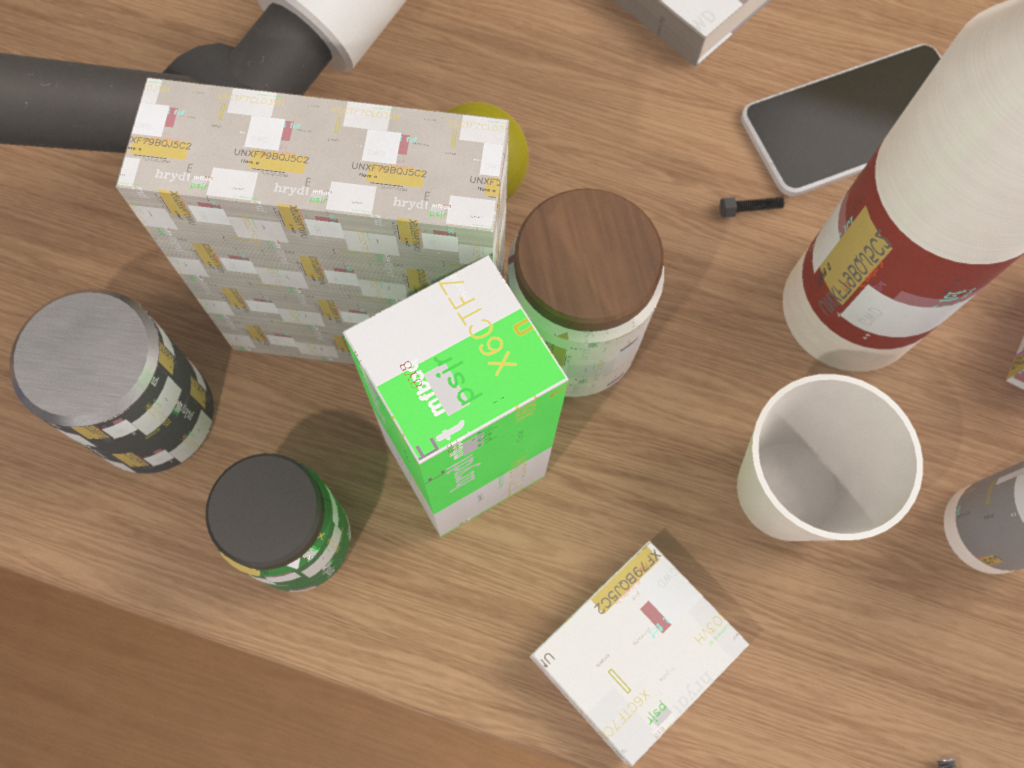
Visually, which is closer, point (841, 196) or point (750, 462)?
point (750, 462)

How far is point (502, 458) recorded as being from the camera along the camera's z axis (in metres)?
0.464

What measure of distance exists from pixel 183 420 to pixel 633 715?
0.963ft

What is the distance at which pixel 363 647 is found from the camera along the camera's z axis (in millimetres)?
539

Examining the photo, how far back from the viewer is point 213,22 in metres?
0.671

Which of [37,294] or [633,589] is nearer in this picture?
[633,589]

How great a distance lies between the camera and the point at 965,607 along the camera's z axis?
55.4cm

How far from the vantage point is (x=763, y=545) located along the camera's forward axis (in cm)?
56.3

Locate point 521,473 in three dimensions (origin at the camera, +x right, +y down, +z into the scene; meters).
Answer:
(0.005, 0.049, 0.524)

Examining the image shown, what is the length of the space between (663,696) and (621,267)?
0.228 m

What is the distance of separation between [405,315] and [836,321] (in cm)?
27.6

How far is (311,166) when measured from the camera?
0.410 metres

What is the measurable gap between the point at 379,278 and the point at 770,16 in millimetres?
396

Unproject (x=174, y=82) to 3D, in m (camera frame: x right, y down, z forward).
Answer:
(-0.150, -0.134, 0.422)

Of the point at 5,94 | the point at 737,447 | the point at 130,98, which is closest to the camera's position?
the point at 5,94

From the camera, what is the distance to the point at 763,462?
22.62 inches

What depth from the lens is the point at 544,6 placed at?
2.238 feet
